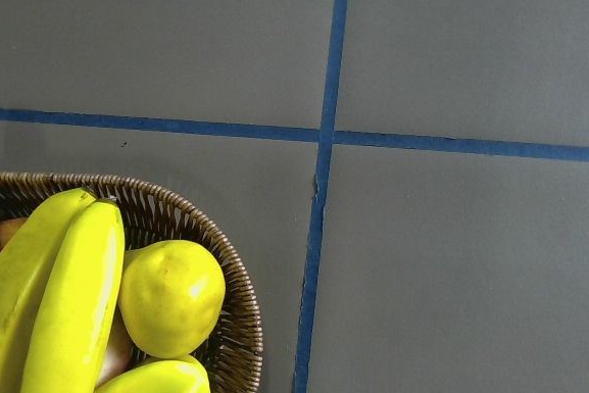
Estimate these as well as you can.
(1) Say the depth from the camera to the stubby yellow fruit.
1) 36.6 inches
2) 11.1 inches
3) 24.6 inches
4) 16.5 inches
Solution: 2)
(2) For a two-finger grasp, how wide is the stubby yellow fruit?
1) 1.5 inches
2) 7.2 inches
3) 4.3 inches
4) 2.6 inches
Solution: 4)
